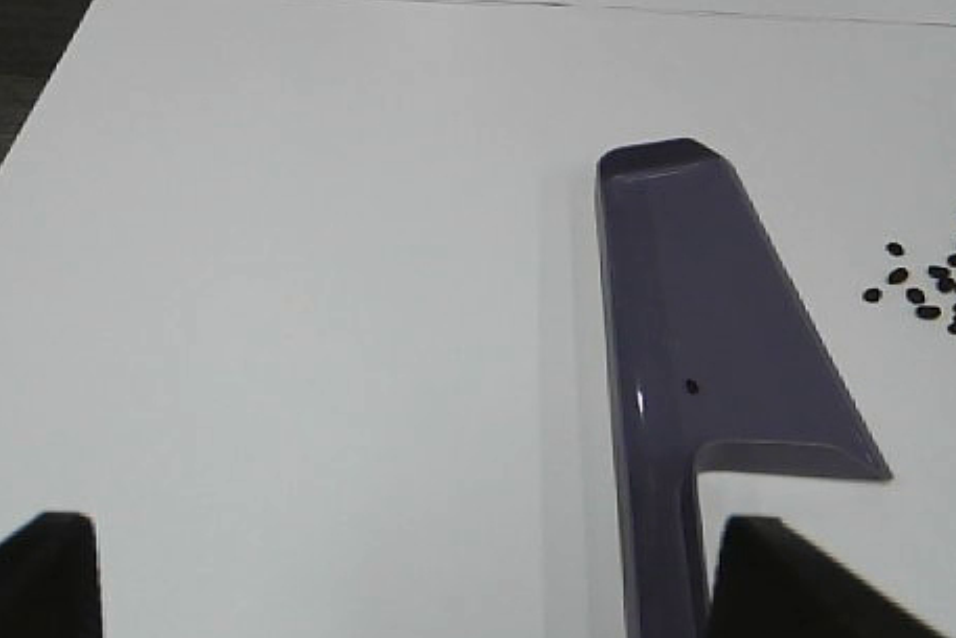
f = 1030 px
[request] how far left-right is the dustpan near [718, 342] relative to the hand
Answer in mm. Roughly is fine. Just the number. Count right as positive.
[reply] 149
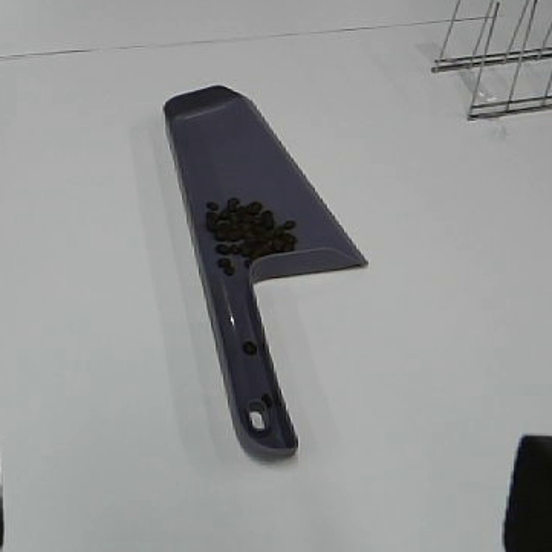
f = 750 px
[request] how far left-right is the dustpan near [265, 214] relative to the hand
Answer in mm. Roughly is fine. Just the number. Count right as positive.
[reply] 11
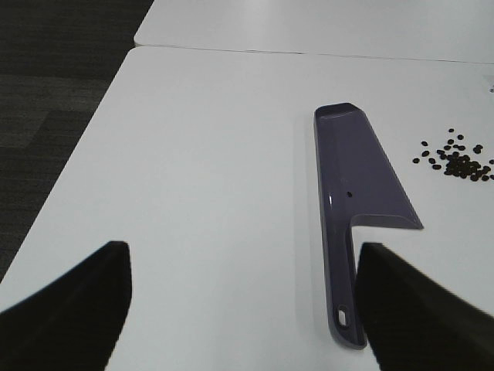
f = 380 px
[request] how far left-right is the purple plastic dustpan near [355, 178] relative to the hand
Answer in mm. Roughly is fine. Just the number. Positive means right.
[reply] 144
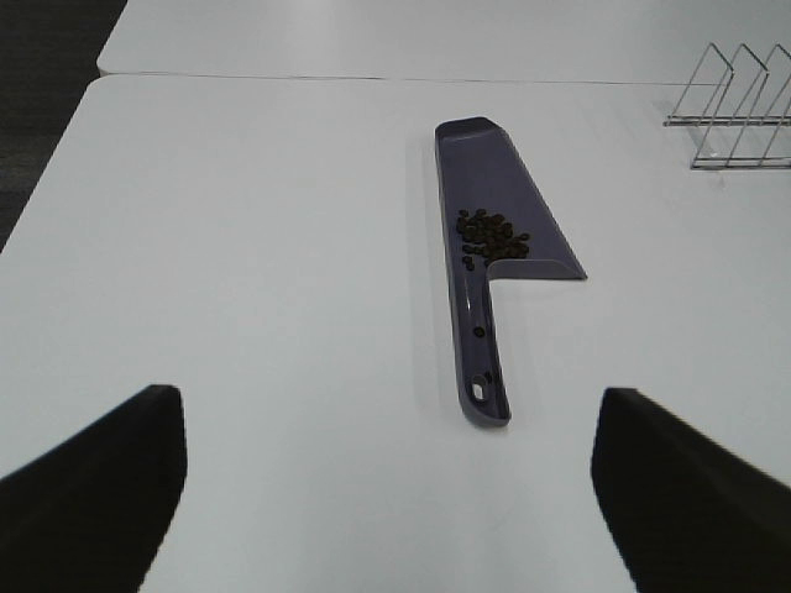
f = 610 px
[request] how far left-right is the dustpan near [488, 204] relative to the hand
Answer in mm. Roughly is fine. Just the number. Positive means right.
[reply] 92
